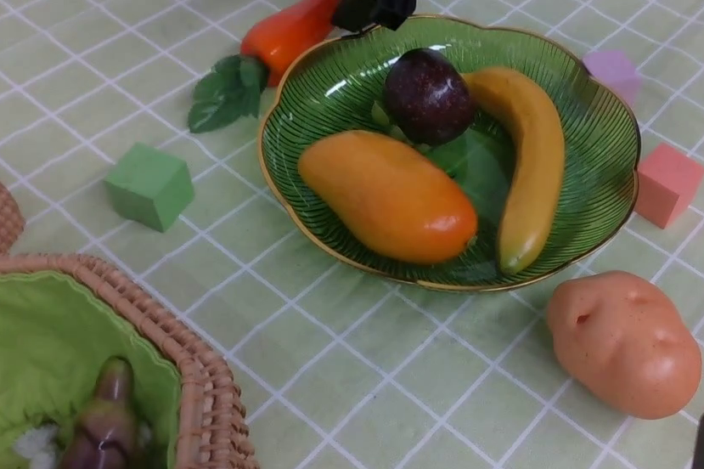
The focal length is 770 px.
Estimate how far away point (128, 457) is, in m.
0.333
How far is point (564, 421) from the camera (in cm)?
42.9
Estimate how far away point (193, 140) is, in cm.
54.9
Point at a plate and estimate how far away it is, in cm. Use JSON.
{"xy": [329, 90], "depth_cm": 54.5}
